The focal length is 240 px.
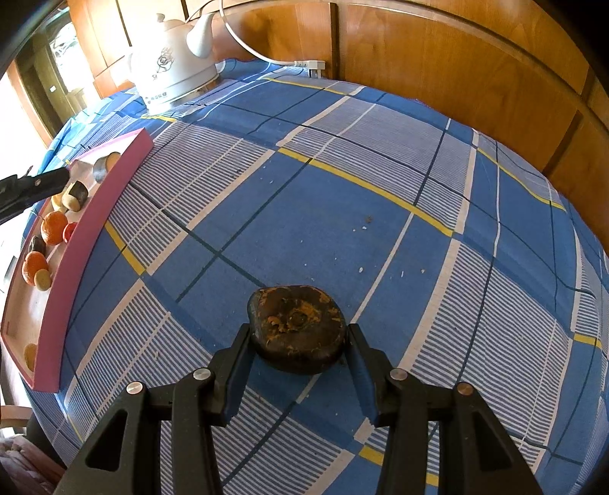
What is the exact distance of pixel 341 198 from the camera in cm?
17.1

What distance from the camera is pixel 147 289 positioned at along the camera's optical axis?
136 millimetres

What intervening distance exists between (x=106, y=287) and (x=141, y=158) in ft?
0.520

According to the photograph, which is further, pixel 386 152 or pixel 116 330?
pixel 386 152

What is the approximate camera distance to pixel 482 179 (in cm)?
18.4

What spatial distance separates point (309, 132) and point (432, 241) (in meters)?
0.156

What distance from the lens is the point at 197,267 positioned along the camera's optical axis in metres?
0.145

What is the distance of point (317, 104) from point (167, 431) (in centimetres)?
34.3

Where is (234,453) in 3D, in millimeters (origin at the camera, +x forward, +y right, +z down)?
(85, -37, 109)

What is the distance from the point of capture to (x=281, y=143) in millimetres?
210

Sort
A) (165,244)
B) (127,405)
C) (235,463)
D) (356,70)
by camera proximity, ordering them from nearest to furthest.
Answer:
(127,405) → (235,463) → (165,244) → (356,70)

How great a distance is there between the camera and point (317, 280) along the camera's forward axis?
0.139 metres

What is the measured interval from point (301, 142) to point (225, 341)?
18.3 centimetres

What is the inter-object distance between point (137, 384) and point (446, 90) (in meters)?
0.432

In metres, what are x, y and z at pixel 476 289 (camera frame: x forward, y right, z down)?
(0.130, 0.121, 0.026)

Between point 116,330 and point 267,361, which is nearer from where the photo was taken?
point 267,361

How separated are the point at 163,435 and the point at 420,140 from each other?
33.2 cm

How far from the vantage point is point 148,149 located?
0.724 feet

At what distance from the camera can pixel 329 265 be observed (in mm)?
144

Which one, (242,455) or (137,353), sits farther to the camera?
(137,353)

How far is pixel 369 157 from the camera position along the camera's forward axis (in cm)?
19.6

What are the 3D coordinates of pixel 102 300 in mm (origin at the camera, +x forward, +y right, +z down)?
(130, -158, 38)

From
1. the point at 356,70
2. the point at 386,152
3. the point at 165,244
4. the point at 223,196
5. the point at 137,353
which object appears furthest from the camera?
the point at 356,70
